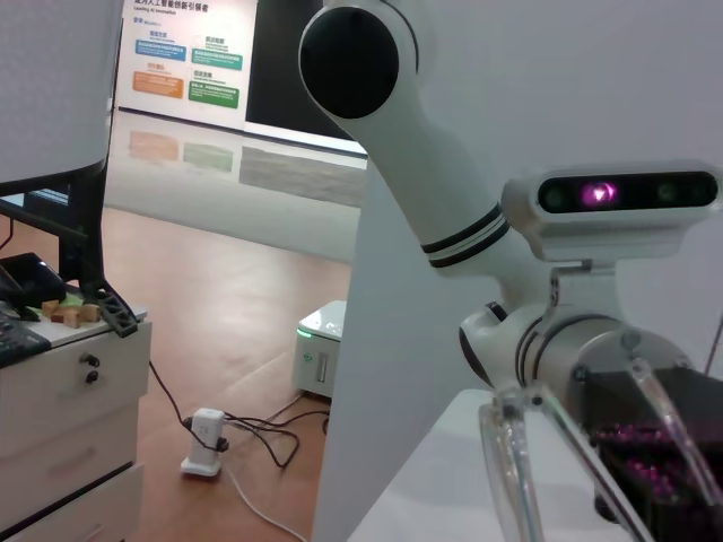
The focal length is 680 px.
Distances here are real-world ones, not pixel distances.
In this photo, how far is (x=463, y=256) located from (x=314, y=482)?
1492 millimetres

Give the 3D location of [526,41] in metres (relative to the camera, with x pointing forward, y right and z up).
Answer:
(0.654, 0.150, 0.221)

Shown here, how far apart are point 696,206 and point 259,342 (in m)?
2.352

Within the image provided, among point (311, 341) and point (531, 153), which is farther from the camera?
point (311, 341)

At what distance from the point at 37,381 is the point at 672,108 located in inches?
39.44

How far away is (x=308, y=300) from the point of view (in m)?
3.111

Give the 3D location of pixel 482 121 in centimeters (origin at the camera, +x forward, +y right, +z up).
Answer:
(69.0, 11.4, 15.4)

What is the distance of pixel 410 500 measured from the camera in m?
0.512

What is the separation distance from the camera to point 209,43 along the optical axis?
5.668 metres

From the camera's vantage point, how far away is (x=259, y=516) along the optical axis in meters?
1.614

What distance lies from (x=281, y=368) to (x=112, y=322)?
1.206 metres

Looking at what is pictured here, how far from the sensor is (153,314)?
2656mm

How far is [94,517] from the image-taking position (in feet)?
4.331

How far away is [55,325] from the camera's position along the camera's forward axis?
119.3cm

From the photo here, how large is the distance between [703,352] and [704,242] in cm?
10.9

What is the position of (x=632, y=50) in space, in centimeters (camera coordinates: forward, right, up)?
(62.2, 23.7, 20.2)

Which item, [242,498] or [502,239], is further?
[242,498]

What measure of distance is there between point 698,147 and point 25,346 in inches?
38.57

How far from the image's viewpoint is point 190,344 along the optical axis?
2.440 m

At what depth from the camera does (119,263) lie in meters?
3.128

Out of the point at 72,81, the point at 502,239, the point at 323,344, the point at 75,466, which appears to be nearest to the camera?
the point at 72,81

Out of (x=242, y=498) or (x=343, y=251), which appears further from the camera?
(x=343, y=251)

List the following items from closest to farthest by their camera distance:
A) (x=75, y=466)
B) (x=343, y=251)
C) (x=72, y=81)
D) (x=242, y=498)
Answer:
1. (x=72, y=81)
2. (x=75, y=466)
3. (x=242, y=498)
4. (x=343, y=251)
